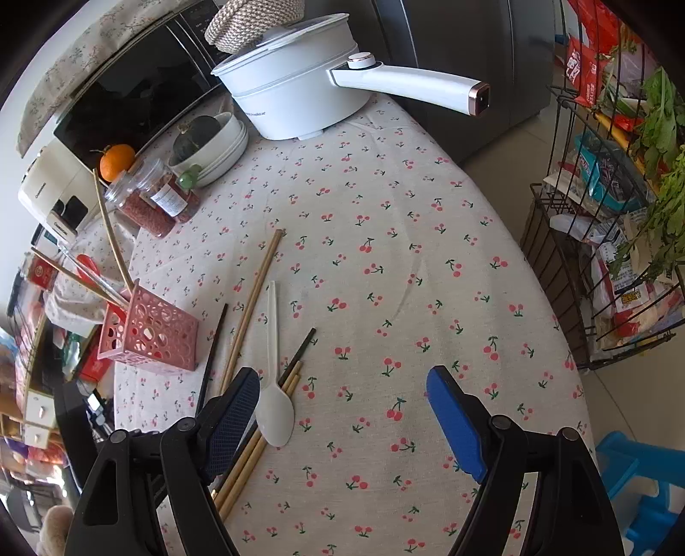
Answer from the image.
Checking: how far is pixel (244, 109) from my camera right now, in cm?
It's about 31.9 cm away.
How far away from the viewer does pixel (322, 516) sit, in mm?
161 mm.
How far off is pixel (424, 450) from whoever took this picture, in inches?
It's roughly 6.4 in from the lens.
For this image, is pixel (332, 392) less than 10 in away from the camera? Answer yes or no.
Yes.
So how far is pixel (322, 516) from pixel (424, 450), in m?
It's about 0.101 m.
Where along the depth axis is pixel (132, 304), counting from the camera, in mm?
Roughly 192 mm from the viewpoint.
